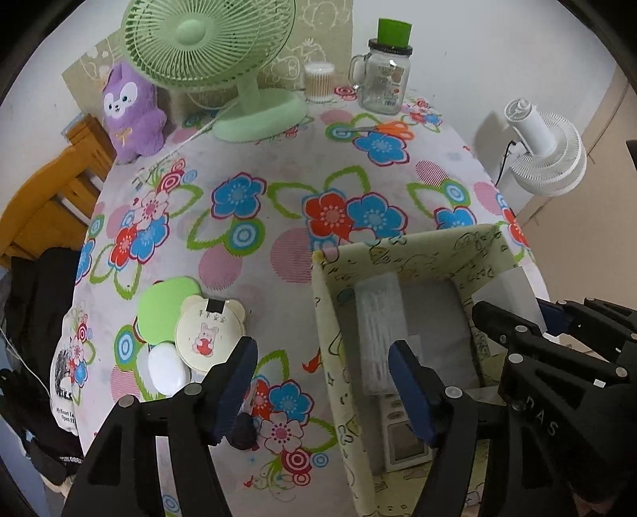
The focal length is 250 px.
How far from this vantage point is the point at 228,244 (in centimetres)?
26.6

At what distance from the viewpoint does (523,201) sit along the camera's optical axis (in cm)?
93.8

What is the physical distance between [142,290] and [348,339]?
25.2 cm

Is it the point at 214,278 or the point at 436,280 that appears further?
the point at 214,278

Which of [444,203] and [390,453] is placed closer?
[390,453]

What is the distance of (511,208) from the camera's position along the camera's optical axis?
1.03m

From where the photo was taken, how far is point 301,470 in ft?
0.58

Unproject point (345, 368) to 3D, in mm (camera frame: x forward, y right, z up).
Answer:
(130, 14, -51)

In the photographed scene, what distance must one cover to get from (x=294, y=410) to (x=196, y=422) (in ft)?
0.53

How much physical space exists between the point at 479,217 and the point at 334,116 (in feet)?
0.95

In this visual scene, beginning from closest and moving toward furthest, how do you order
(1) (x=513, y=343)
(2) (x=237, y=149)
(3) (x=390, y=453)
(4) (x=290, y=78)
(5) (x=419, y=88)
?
(1) (x=513, y=343) < (3) (x=390, y=453) < (2) (x=237, y=149) < (4) (x=290, y=78) < (5) (x=419, y=88)

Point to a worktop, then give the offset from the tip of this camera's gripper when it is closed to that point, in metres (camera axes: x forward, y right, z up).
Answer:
(279, 167), offset (0.178, -0.057, 0.186)

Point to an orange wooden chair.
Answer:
[52,199]

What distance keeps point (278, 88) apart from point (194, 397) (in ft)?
1.81

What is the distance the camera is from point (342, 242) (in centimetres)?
26.3

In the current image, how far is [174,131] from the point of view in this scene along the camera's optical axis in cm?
37.1

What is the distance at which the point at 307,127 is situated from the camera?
0.34 metres

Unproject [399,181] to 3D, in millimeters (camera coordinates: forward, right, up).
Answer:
(297, 105, 128)

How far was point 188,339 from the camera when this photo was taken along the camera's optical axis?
21.0 cm
